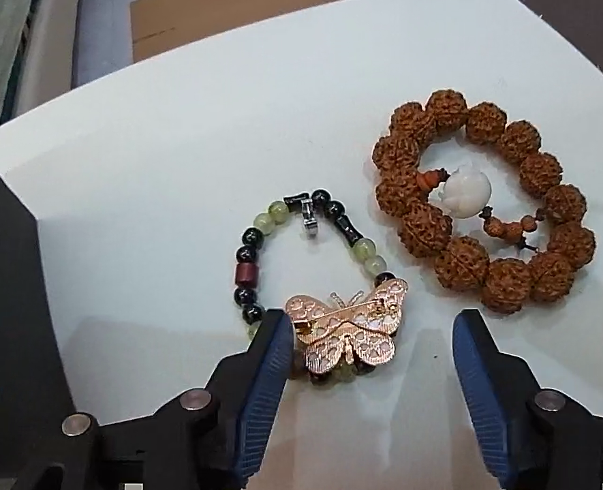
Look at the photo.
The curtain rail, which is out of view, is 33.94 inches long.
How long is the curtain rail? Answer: The curtain rail is 33.94 inches long.
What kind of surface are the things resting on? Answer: They are resting on a smooth white surface that looks like a tabletop.
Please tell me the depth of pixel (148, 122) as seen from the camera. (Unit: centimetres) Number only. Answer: 18.6
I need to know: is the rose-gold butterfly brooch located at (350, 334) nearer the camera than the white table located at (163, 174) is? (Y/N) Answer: Y
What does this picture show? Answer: Two beaded bracelets and a butterfly-shaped ornament lie on a white surface, with the two dark fingers of a gripper in the foreground.
